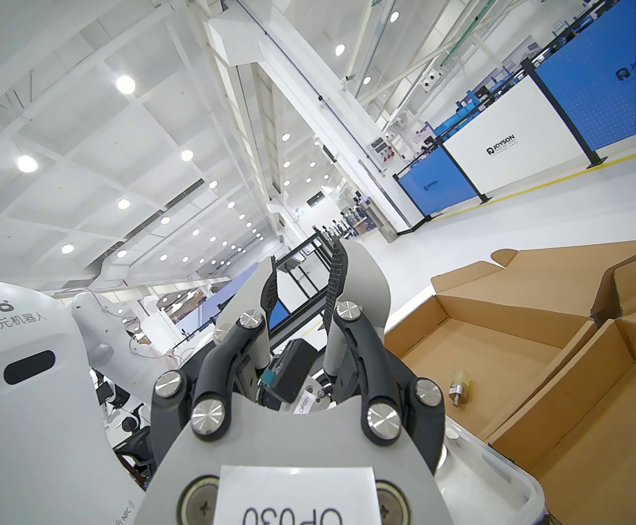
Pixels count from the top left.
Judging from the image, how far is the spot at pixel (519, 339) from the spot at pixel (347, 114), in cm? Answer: roughly 330.0 cm
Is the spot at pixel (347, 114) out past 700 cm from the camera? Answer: nope
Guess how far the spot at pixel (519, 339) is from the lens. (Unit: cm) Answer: roughly 37.6 cm
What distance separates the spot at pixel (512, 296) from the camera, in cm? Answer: roughly 40.4 cm
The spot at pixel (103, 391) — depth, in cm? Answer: roughly 220.9 cm
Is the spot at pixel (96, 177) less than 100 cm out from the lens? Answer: nope
